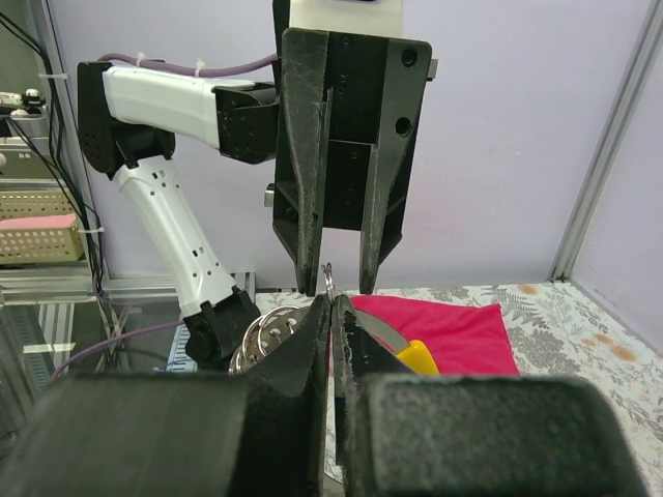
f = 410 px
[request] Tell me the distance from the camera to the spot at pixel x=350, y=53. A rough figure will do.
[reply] roughly 19 cm
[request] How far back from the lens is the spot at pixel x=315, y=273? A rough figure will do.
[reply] roughly 16 cm
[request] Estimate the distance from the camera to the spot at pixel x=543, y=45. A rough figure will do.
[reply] roughly 72 cm
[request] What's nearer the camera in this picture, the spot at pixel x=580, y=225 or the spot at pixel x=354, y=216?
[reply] the spot at pixel x=354, y=216
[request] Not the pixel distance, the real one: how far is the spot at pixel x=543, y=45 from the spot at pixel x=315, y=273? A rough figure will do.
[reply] roughly 78 cm
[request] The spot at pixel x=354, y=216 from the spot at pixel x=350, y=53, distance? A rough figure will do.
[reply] roughly 8 cm
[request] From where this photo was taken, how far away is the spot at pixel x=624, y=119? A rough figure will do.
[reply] roughly 79 cm
